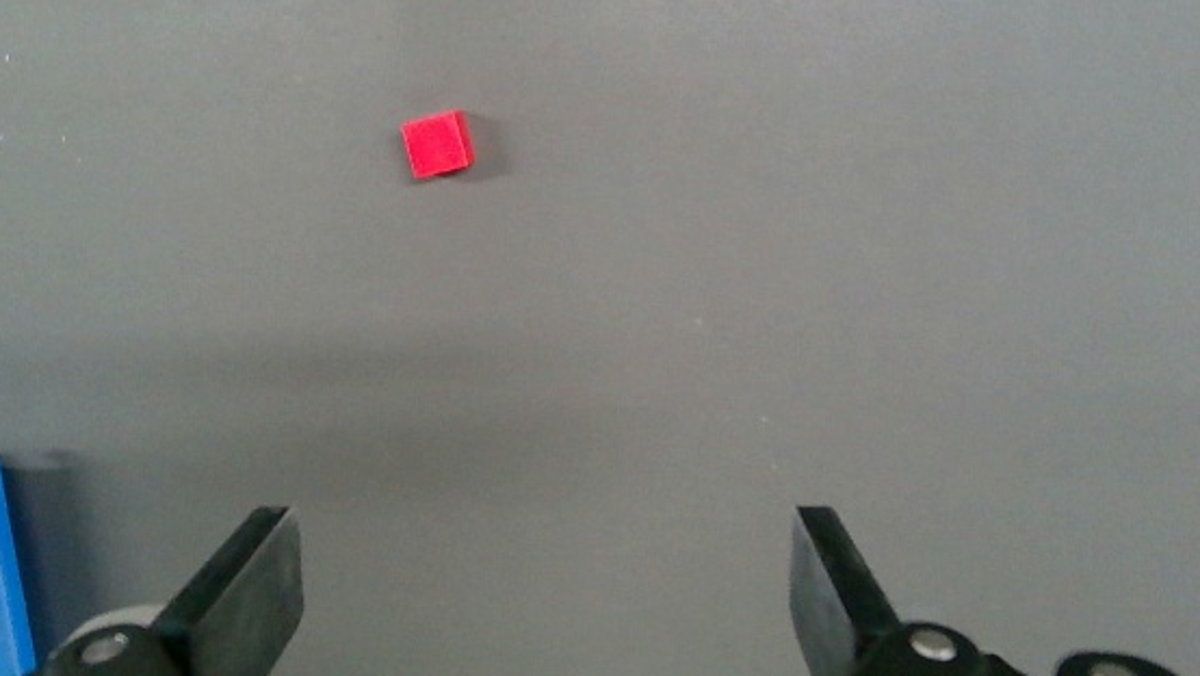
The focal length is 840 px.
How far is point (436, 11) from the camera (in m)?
0.554
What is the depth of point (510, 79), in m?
0.562
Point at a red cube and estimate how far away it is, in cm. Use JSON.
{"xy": [438, 144], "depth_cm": 53.3}
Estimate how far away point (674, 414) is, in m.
0.602
